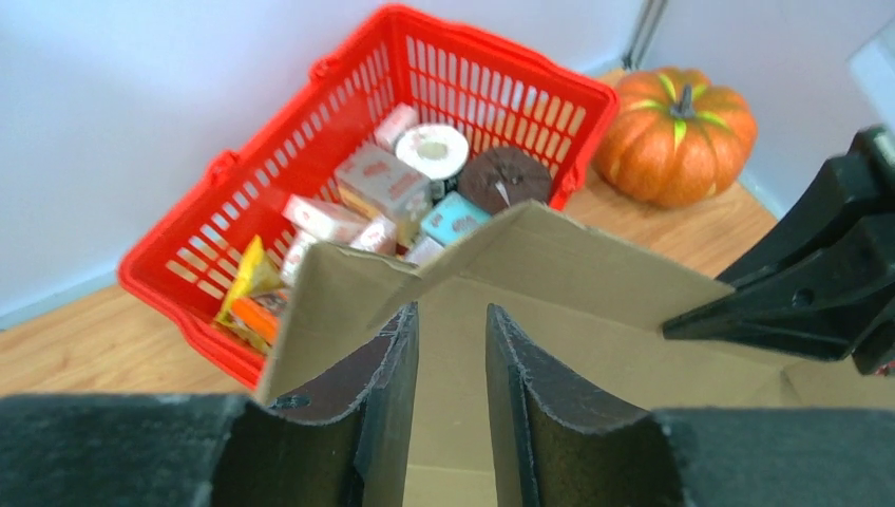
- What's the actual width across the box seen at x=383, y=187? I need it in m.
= 0.087
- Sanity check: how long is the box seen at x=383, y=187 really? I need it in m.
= 0.124
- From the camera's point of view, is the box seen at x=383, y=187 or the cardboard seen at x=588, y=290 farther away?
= box
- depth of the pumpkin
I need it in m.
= 0.618
